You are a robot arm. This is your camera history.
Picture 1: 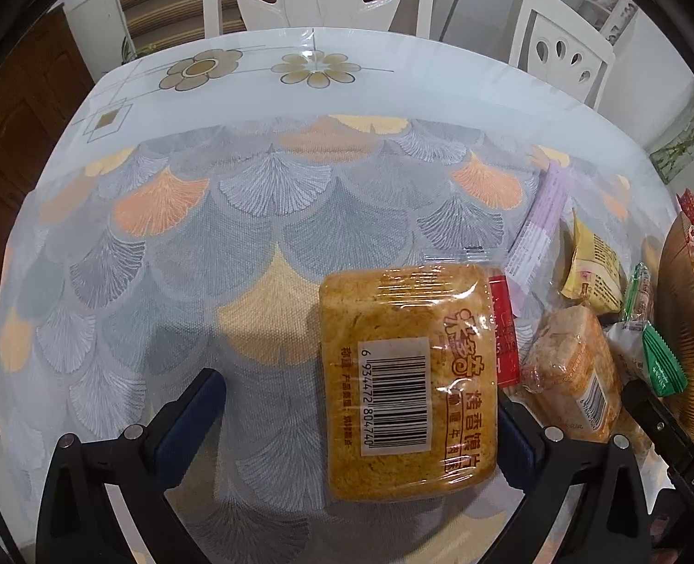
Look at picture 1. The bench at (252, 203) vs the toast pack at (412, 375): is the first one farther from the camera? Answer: Yes.
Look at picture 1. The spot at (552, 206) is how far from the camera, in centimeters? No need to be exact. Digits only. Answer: 16
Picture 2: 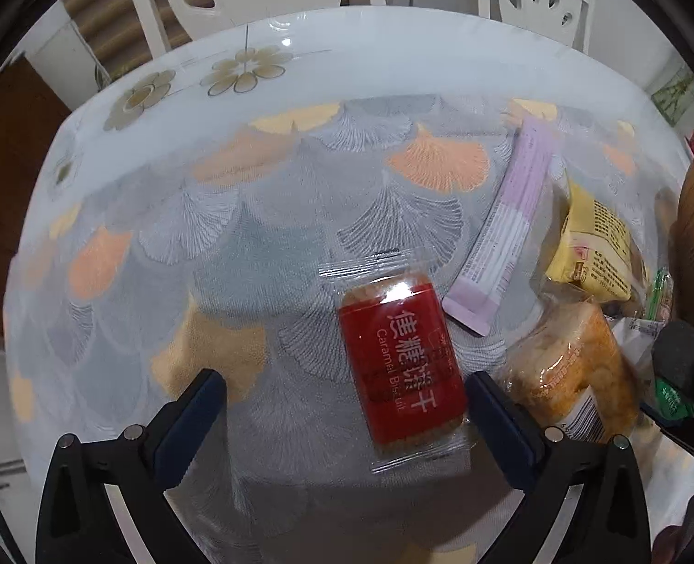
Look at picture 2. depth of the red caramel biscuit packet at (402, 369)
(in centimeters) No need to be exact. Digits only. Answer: 9
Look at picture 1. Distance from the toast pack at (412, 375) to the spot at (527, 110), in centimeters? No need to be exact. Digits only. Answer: 31
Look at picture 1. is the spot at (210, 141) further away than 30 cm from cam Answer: No.
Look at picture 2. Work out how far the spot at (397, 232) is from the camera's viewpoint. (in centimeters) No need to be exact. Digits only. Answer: 12
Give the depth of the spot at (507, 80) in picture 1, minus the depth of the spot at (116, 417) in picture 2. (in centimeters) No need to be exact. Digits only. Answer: 15
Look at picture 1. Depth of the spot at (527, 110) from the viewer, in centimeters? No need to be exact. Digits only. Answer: 22
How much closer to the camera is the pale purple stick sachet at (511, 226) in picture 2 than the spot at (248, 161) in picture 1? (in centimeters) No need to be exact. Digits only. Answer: 2
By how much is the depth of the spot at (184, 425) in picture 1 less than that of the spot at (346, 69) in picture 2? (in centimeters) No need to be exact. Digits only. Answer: 9
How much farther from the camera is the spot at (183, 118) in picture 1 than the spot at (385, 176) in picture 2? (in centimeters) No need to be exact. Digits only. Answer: 3
